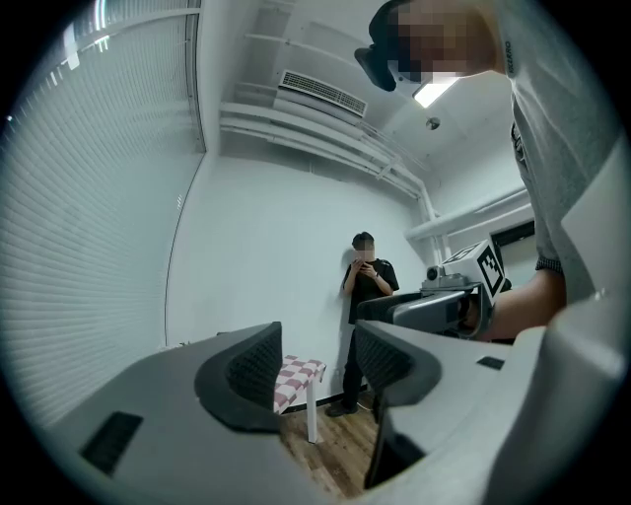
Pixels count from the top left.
1. Range to the table @ (295, 380)?
(1) 1.23 m (2) 0.15 m (3) 0.61 m (4) 0.30 m
3
2. I need to know which is nearer the camera, pixel (203, 263) or pixel (352, 296).
(1) pixel (352, 296) (2) pixel (203, 263)
2
3. distance from camera to pixel (353, 312)?
(1) 1.38 m (2) 0.80 m
1
4. Estimate depth: pixel (219, 185).
(1) 5.83 m (2) 2.70 m (3) 12.58 m (4) 1.25 m
4
5. Quick one: depth of pixel (345, 349)?
(1) 0.77 m (2) 1.34 m
2
